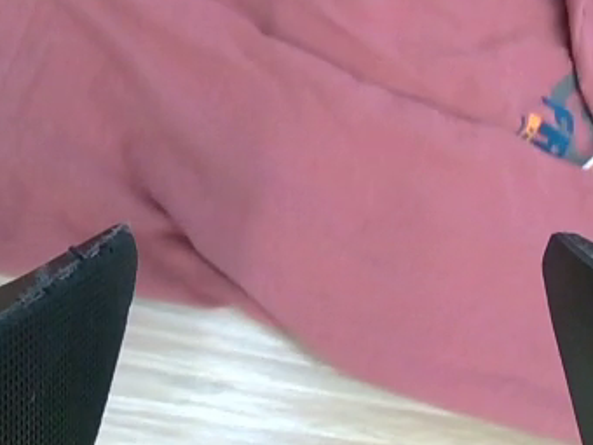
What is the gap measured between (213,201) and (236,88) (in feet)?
0.17

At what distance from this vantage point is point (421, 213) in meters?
0.34

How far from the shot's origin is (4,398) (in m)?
0.10

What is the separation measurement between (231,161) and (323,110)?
0.171ft

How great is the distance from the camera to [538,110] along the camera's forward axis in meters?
0.38

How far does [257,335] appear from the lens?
30.1 cm

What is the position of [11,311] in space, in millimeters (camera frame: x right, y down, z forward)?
(-40, 12, 102)

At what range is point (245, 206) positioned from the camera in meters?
0.30

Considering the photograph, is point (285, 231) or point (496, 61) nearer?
point (285, 231)

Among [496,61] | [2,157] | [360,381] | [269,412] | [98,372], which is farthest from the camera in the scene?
[496,61]

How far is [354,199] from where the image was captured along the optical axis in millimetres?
323

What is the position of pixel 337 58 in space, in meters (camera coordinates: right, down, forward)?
(0.020, -0.078, 0.321)

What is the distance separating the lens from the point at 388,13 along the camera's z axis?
13.15 inches

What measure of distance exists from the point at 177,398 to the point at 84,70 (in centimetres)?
13.5

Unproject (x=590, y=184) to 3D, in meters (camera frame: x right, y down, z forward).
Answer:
(0.175, -0.023, 0.393)

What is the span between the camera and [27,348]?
105 mm

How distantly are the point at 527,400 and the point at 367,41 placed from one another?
210mm

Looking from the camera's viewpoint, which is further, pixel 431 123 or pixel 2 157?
pixel 431 123

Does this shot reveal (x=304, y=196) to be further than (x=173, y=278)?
Yes

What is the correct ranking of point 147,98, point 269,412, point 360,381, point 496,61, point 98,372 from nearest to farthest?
point 98,372
point 147,98
point 269,412
point 360,381
point 496,61

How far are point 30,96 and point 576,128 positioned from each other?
297 mm

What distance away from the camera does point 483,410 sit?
356mm
